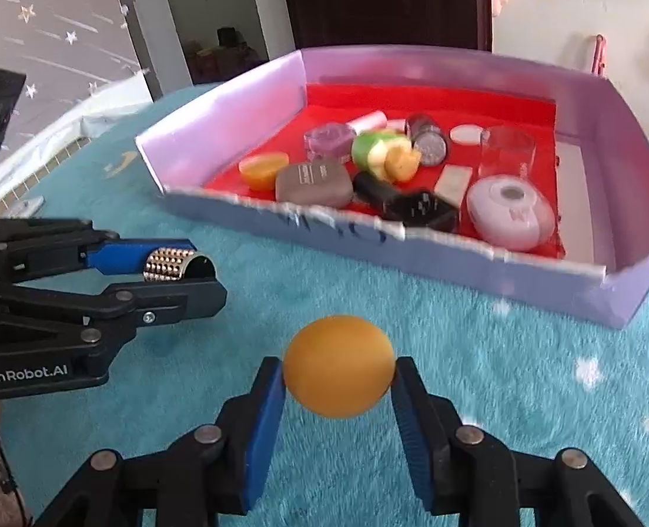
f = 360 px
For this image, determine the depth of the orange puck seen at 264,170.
25.0 cm
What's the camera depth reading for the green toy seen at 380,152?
22.2 cm
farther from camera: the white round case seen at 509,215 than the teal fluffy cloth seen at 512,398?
yes
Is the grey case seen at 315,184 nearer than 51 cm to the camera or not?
yes
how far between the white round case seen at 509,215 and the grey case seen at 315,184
11.6 cm
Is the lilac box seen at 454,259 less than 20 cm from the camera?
yes
